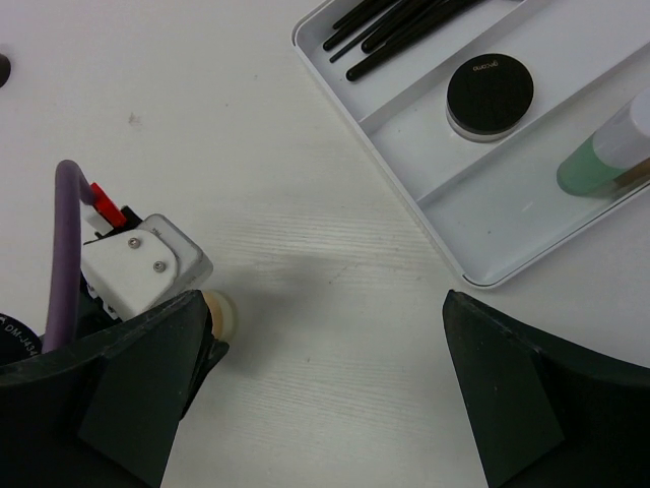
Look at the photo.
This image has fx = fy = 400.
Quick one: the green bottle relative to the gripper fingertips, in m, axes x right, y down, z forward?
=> (0.168, -0.070, 0.092)
